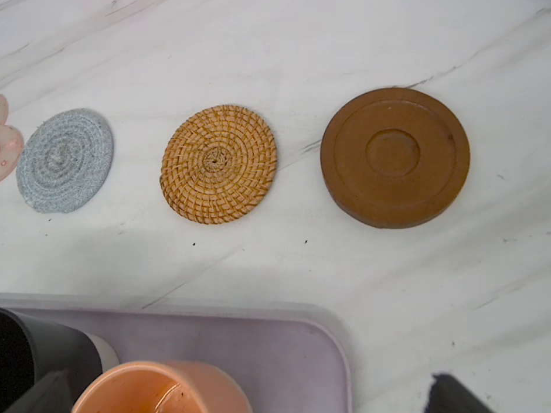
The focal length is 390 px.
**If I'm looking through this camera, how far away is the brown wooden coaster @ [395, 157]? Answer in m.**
About 0.306 metres

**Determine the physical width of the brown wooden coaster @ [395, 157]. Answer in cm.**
About 10.8 centimetres

